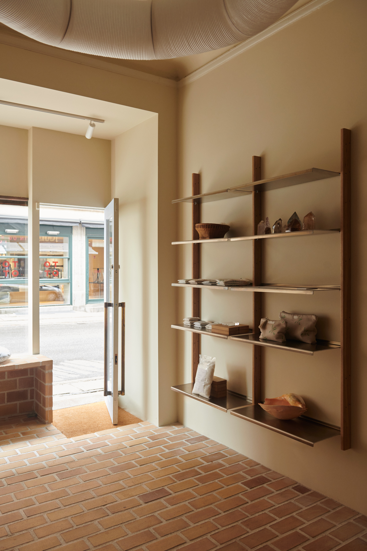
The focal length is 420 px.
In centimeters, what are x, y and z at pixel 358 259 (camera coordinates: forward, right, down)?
(237, 99, -9)

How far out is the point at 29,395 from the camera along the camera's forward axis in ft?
13.5

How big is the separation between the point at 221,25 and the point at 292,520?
2.61m

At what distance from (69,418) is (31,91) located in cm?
293

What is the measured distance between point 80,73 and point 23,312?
2.35 meters

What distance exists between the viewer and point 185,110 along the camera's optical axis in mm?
3814

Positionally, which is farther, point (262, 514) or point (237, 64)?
point (237, 64)

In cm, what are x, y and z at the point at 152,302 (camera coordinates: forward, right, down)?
(388, -29, 25)

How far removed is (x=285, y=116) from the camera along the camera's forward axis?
9.25 feet

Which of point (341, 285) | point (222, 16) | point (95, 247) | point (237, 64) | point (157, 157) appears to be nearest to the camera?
point (222, 16)

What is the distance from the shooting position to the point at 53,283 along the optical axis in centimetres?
859

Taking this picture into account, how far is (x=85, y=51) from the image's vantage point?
7.18 ft

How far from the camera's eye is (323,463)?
2.58 m

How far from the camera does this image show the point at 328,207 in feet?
8.36

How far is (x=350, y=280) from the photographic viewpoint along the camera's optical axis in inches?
94.3

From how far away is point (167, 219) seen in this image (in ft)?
12.6

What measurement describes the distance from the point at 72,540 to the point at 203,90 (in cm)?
336

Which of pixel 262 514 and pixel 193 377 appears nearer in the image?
pixel 262 514

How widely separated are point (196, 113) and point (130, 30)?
5.41 ft

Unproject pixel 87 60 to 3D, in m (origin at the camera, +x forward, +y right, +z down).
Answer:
(3.38, -0.78, -1.73)

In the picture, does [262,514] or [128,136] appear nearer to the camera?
[262,514]

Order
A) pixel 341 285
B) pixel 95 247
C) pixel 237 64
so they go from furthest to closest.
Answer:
pixel 95 247 → pixel 237 64 → pixel 341 285

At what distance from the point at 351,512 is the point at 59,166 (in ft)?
12.6
